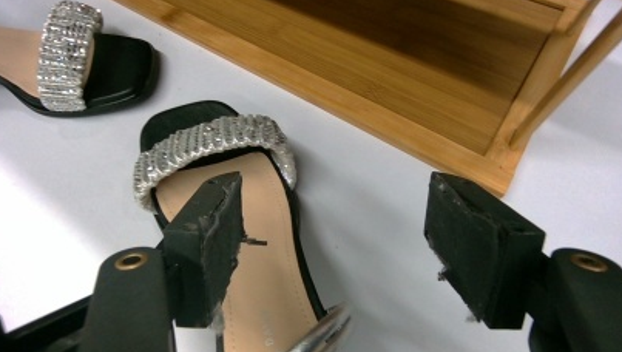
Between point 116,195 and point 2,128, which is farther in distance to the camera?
point 2,128

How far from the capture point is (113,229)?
0.712 feet

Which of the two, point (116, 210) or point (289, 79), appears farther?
point (289, 79)

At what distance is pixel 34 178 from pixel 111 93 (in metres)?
0.082

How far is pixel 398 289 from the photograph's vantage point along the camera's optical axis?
19.5cm

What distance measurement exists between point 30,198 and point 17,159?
4.0 cm

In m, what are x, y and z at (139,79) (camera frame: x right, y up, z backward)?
(-0.135, 0.076, -0.260)

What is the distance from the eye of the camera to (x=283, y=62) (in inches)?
10.82

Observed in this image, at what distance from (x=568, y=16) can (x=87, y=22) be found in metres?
0.403

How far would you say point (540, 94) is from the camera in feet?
0.825

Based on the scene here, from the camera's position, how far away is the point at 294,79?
0.872 ft

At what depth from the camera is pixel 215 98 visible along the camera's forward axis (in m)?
0.268

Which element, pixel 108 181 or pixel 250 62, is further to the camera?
pixel 250 62

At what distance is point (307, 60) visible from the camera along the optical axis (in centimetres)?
28.0

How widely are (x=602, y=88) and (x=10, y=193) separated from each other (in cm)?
44.9

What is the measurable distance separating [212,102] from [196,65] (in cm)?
6.8

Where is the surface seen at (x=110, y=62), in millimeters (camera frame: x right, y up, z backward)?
(-164, 93, -268)

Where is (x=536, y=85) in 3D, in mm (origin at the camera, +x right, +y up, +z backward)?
(172, 69, -257)

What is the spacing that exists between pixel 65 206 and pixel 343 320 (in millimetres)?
211

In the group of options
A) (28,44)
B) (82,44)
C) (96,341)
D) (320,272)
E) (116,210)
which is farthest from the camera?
(28,44)

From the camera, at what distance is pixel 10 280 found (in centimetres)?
20.3

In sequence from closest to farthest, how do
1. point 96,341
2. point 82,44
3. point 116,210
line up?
point 96,341
point 116,210
point 82,44

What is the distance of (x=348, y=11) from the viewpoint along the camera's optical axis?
309mm
